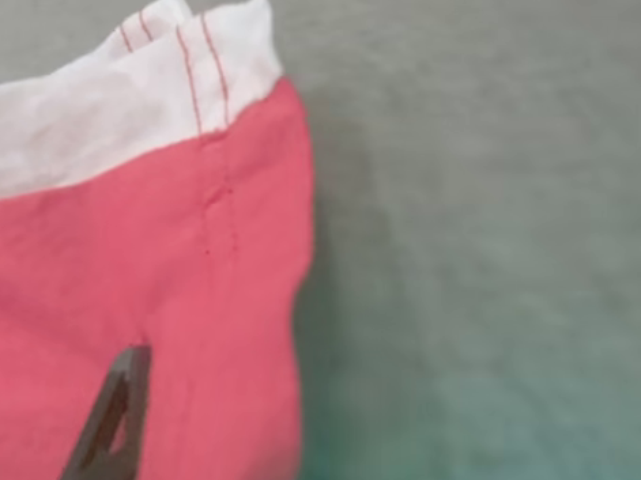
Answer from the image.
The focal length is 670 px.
**Please give distance of the point at column 313, row 55 from the point at column 625, row 424. Measure in mm. Answer in a sentence.**
The segment joining the point at column 313, row 55 and the point at column 625, row 424 has a length of 89 millimeters.

**Not the pixel distance, the real one: how far is the point at column 408, row 167 from the point at column 168, row 128 in mm? Answer in a sentence.**
The real-world distance between the point at column 408, row 167 and the point at column 168, row 128 is approximately 41 millimeters.

**The point at column 408, row 167 or the point at column 200, row 245, farther from camera? Answer in a sentence.**
As for the point at column 408, row 167 and the point at column 200, row 245, the farther away is the point at column 408, row 167.

**How long would a straight line from the point at column 200, row 245 to the point at column 40, row 112 be in mm? Answer in a sentence.**
The point at column 40, row 112 lies at a distance from the point at column 200, row 245 of about 47 millimeters.

**Of the point at column 313, row 55 and the point at column 40, row 112, which one is farther from the camera? Answer in a sentence.**
Between the point at column 40, row 112 and the point at column 313, row 55, the one lying at greater depth is the point at column 313, row 55.

**Is distance camera to the point at column 176, row 452 smaller than 140 millimeters?**
Yes

